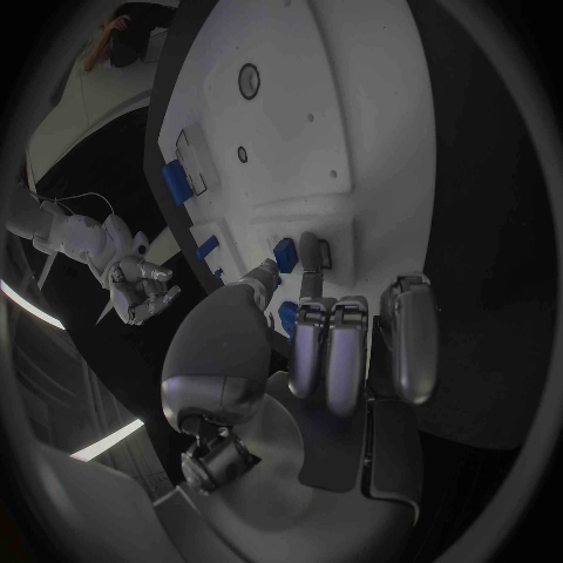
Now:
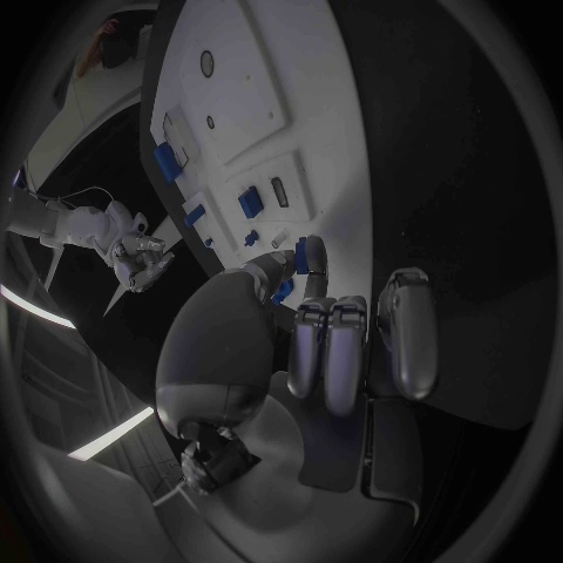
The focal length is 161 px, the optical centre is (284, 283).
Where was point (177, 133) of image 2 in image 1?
[195, 155]
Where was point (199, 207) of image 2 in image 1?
[213, 238]
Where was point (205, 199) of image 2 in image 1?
[221, 232]
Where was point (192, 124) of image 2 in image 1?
[214, 148]
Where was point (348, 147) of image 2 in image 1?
[411, 230]
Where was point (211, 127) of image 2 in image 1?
[243, 160]
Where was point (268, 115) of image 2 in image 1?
[329, 172]
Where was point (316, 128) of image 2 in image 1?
[380, 201]
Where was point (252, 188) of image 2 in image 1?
[288, 240]
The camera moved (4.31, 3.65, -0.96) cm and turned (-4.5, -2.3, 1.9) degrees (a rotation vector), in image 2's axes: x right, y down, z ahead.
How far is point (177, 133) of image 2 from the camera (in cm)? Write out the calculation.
In image 1: (195, 155)
Lens distortion: too large to triangulate
Estimated depth ≈ 15.3 cm
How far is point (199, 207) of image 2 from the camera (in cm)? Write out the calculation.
In image 1: (213, 238)
Lens distortion: too large to triangulate
Estimated depth ≈ 25.0 cm
